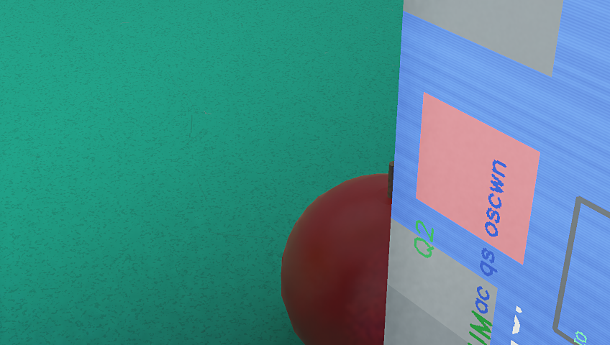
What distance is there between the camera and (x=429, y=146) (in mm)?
168

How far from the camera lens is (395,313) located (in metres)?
0.194

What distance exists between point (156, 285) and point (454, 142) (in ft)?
0.561

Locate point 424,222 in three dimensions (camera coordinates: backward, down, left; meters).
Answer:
(-0.176, 0.009, -0.022)

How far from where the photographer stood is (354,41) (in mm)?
467

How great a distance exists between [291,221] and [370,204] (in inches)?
3.56

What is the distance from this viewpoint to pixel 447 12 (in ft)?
0.502

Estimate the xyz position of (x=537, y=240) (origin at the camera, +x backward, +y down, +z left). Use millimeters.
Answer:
(-155, 11, -37)

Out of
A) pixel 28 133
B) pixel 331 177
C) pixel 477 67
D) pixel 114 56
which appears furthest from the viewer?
pixel 114 56

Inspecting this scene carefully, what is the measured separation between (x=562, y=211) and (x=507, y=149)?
0.013m

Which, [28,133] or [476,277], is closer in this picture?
[476,277]

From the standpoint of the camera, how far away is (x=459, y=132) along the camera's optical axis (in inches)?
6.32

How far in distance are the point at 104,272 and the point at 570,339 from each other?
0.194 m

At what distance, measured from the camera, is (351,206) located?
0.834 feet

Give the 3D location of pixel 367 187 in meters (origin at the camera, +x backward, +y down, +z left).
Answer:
(-0.261, 0.004, -0.017)

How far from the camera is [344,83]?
1.409 ft

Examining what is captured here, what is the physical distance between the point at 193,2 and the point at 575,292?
385mm

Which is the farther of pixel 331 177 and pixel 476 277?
pixel 331 177

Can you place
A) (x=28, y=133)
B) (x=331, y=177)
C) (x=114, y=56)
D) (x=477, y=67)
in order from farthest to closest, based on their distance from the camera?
(x=114, y=56) → (x=28, y=133) → (x=331, y=177) → (x=477, y=67)

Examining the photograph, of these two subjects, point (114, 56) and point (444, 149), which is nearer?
point (444, 149)

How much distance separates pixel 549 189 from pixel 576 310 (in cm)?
2.1

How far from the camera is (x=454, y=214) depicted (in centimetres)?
16.9

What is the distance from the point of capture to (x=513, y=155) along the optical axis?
15.2 centimetres
